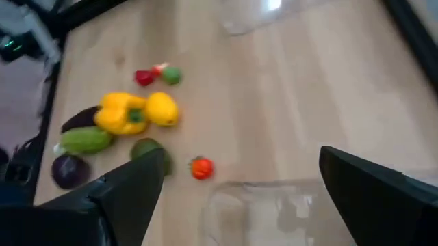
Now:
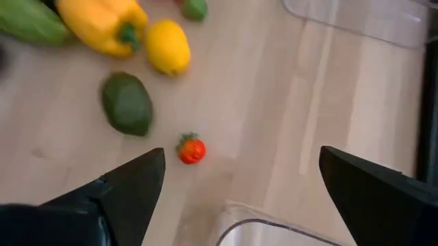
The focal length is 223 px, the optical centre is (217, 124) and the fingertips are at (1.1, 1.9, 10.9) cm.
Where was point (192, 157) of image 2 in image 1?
[203, 173]
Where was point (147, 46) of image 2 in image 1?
[148, 115]
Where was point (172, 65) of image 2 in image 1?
[166, 118]
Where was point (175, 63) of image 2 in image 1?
[168, 116]
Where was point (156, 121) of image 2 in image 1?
[175, 161]
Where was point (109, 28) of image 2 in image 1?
[122, 117]
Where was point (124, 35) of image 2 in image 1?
[133, 116]
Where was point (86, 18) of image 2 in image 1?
[108, 119]
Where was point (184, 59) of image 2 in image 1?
[172, 110]
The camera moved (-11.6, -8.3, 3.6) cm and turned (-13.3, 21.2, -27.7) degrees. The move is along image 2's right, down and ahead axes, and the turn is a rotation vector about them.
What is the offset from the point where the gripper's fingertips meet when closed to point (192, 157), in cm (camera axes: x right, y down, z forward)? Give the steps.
Same point in image 1: (203, 173)
Lens distortion: small
With the camera's turn undone = (203, 173) rotated by (13.3, -21.2, 27.7) degrees = (107, 90)
Parallax in x = 107 - 192 = -85 px
Pixels from centre = 107 - 217 = -110 px
Depth = (focal length × move right - pixels from centre × move ahead) / parallax = (223 × (-11.6) - (-110) × 3.6) / (-85) = (-2586.8 - (-396)) / (-85) = -2190.8 / (-85) = 25.8 cm
Right of the camera = (x - centre x) × depth / focal length = (192 - 217) × 25.8 / 223 = -2.9 cm
Down from the camera = (y - centre y) × depth / focal length = (157 - 124) × 25.8 / 223 = 3.8 cm
From the fingertips = (right, down, depth) - fingertips = (-2.9, 3.8, 25.8) - (1.1, 1.9, 10.9) = (-4.0, 1.9, 14.9) cm
Would the fingertips close on that exact spot? no
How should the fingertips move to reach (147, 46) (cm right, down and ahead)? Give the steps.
Same point in image 1: (148, 115)
Lens distortion: small
With the camera's turn undone = (148, 115) rotated by (13.3, -21.2, 27.7) degrees = (67, -9)
Parallax in x = 67 - 147 = -80 px
Pixels from centre = 67 - 217 = -150 px
Depth = (focal length × move right - pixels from centre × move ahead) / parallax = (223 × (-11.6) - (-150) × 3.6) / (-80) = (-2586.8 - (-540)) / (-80) = -2046.8 / (-80) = 25.6 cm
Right of the camera = (x - centre x) × depth / focal length = (147 - 217) × 25.6 / 223 = -8.0 cm
Down from the camera = (y - centre y) × depth / focal length = (46 - 124) × 25.6 / 223 = -9.0 cm
From the fingertips = (right, down, depth) - fingertips = (-8.0, -9.0, 25.6) - (1.1, 1.9, 10.9) = (-9.1, -10.9, 14.7) cm
Would the fingertips close on that exact spot? no
